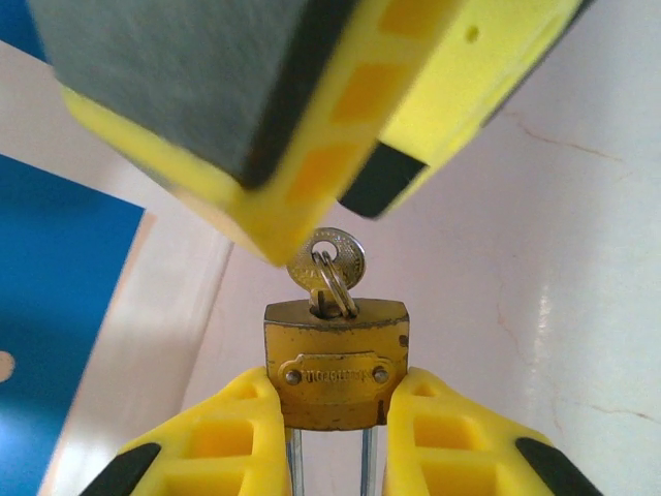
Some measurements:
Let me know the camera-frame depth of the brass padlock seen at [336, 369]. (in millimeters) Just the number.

79

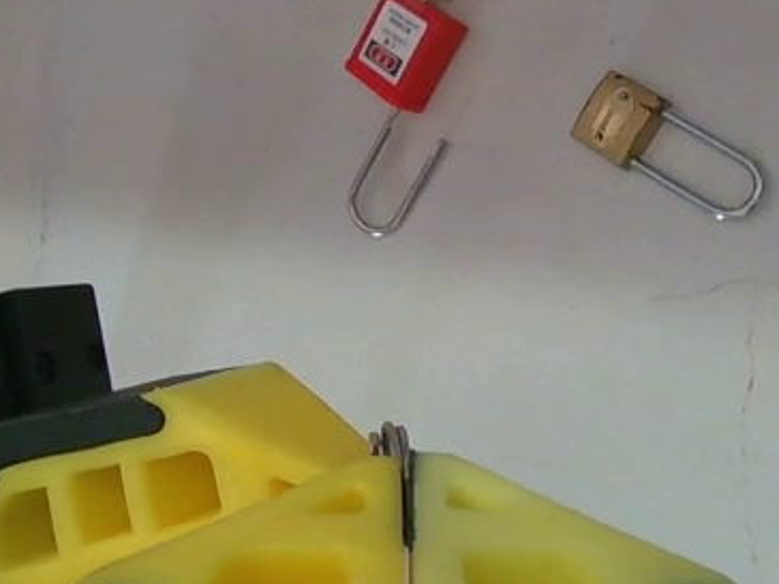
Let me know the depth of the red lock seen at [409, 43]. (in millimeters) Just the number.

365

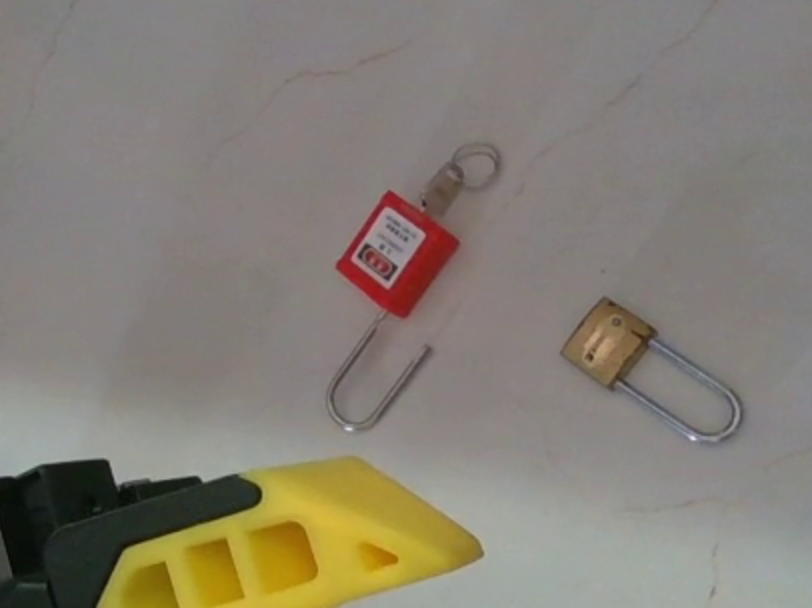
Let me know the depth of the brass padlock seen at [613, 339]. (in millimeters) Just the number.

314

